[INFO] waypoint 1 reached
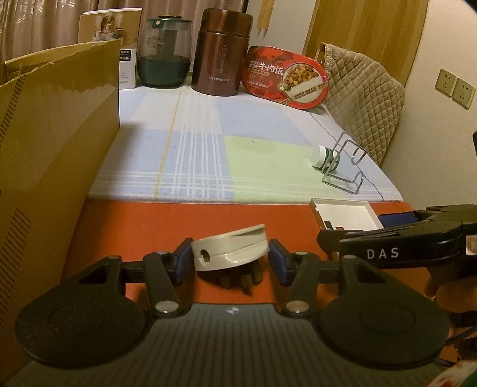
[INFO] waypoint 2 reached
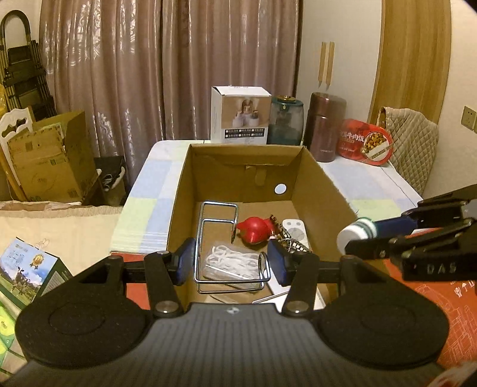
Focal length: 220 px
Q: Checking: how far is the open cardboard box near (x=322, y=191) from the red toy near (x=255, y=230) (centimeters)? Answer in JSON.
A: {"value_cm": 12.3}
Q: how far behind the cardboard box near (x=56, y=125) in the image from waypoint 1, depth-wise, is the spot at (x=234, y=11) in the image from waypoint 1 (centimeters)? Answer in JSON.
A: {"value_cm": 23.6}
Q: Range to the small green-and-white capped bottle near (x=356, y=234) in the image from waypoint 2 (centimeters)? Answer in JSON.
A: {"value_cm": 16.7}
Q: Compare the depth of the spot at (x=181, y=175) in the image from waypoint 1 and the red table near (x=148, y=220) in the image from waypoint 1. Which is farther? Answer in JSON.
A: {"value": "spot at (x=181, y=175) in the image from waypoint 1"}
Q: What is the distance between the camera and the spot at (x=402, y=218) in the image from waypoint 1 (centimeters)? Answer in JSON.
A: {"value_cm": 19.2}
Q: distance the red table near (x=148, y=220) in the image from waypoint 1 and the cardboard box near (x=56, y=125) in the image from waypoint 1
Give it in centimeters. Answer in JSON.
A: {"value_cm": 11.0}
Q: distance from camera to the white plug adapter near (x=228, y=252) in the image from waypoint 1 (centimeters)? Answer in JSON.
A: {"value_cm": 12.3}
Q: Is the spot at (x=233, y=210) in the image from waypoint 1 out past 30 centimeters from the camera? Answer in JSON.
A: {"value": false}
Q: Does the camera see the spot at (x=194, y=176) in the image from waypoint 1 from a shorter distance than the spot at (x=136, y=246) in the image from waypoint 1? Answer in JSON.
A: {"value": false}
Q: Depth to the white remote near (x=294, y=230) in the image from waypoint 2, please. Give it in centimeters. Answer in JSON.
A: {"value_cm": 37.3}
